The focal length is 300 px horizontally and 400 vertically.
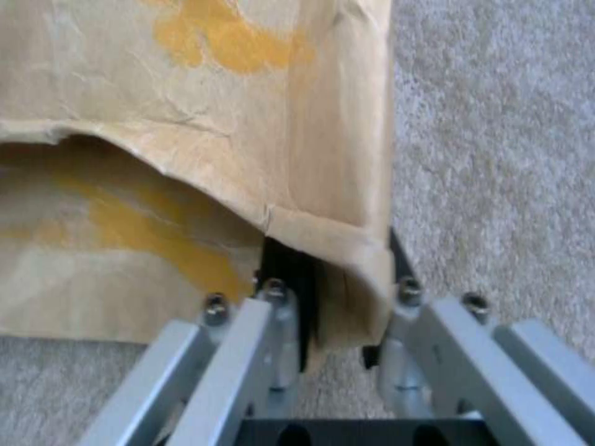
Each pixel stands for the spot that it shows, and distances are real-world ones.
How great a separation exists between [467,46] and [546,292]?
0.13 m

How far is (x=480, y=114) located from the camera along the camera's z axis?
0.19m

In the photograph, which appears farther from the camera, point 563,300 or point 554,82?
point 554,82

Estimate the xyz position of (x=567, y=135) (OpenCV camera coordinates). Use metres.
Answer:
(0.174, -0.042, 0.194)

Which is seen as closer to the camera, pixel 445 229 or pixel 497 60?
pixel 445 229

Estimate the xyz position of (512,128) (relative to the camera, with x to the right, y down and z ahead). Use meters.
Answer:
(0.137, -0.045, 0.191)

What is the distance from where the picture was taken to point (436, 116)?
185 millimetres

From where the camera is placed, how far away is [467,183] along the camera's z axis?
17.7 cm

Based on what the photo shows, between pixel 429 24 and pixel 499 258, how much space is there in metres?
0.12

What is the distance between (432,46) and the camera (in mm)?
197

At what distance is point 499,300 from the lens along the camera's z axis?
16.3cm

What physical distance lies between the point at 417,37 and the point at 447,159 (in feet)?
0.22

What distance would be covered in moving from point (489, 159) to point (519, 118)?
0.04 m

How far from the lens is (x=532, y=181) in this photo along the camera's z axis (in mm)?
183

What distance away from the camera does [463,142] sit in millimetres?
183

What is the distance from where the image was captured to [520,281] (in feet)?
0.55

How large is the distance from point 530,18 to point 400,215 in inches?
6.48

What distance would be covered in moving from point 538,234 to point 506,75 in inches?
3.28

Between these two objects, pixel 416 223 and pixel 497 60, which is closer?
pixel 416 223

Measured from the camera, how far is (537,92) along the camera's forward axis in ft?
0.66

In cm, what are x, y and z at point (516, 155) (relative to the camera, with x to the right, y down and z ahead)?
(13.6, -3.1, 18.7)
